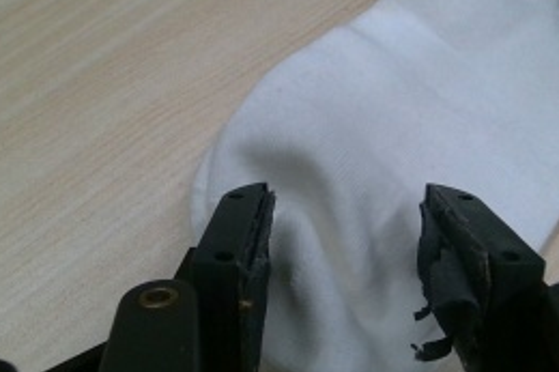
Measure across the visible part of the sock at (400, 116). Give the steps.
True size ≈ 7.9 cm
Edge pixels: (316, 41), (543, 246)
Size in pixels = √((543 − 316)² + (246 − 41)²) = 306 px
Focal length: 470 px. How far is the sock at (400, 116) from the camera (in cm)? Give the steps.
Depth = focal length × true size ÷ size in pixels = 470 × 7.9 ÷ 306 = 12.1 cm
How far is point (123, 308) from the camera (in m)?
0.064
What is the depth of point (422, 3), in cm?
14.9
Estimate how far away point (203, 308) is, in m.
0.070
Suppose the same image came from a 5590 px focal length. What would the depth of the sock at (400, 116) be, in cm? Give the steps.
Depth = focal length × true size ÷ size in pixels = 5590 × 7.9 ÷ 306 = 144.3 cm
